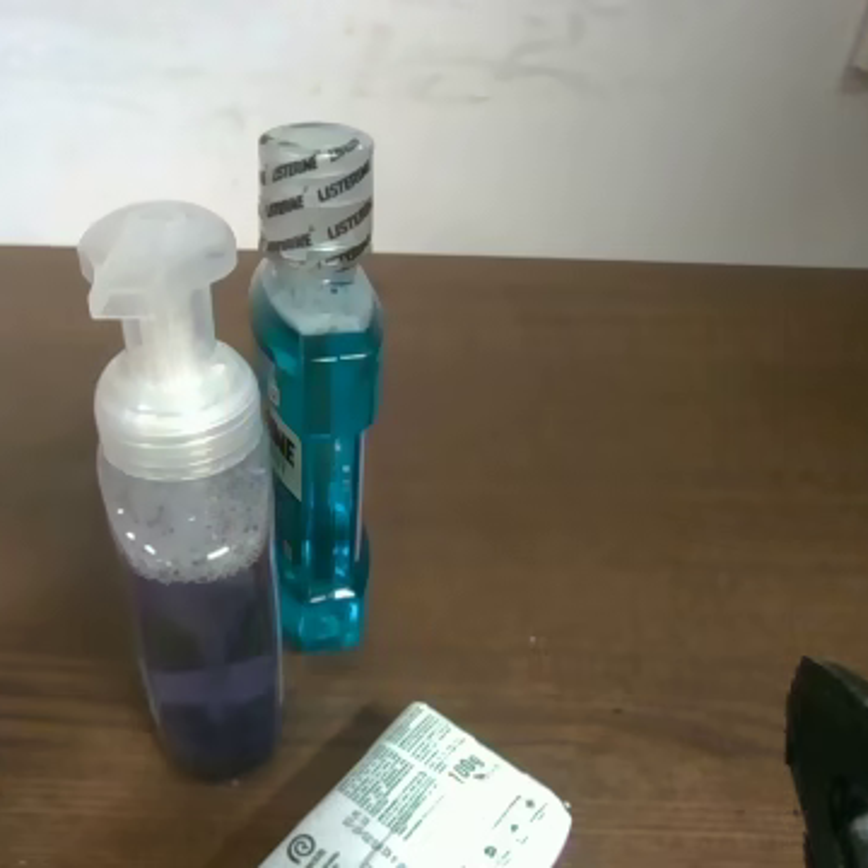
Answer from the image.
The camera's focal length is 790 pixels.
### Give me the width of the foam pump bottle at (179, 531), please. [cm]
Looks like 4.2 cm.

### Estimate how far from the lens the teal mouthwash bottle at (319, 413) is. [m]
0.222 m.

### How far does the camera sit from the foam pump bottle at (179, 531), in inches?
Close to 7.4 in.

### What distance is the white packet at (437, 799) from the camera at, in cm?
Approximately 20.9 cm.

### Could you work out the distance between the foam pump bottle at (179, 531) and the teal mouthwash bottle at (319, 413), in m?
Estimated: 0.055 m.

